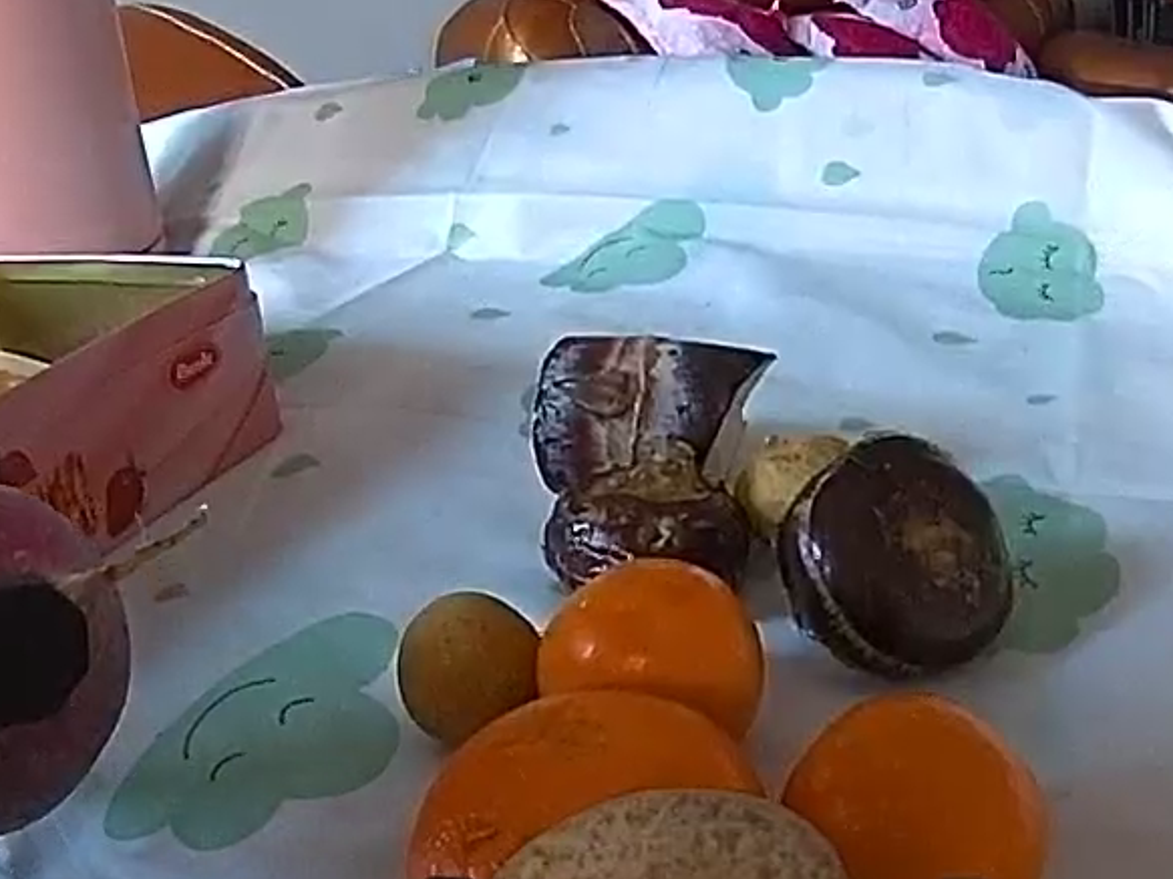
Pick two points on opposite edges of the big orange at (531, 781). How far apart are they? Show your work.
Physical size ≈ 4.0 cm
Edges: (413, 820), (713, 724)
Apparent size = √((713 - 413)² + (820 - 724)²) = 315 px
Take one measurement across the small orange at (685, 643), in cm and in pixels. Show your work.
Physical size ≈ 3.3 cm
Edges: (555, 614), (763, 661)
Apparent size = √((763 - 555)² + (661 - 614)²) = 213 px
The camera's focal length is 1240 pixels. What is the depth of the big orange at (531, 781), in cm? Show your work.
Depth = focal length · physical size / apparent size = 1240 · 4.0 / 315 = 15.7 cm
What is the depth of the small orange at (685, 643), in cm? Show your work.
Depth = focal length · physical size / apparent size = 1240 · 3.3 / 213 = 19.2 cm
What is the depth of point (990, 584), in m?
0.216
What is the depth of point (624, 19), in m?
2.494
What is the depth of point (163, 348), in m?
0.278
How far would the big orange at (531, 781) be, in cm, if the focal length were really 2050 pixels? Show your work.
Depth = focal length · physical size / apparent size = 2050 · 4.0 / 315 = 26.0 cm
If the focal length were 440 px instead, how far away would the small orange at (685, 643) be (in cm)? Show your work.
Depth = focal length · physical size / apparent size = 440 · 3.3 / 213 = 6.8 cm
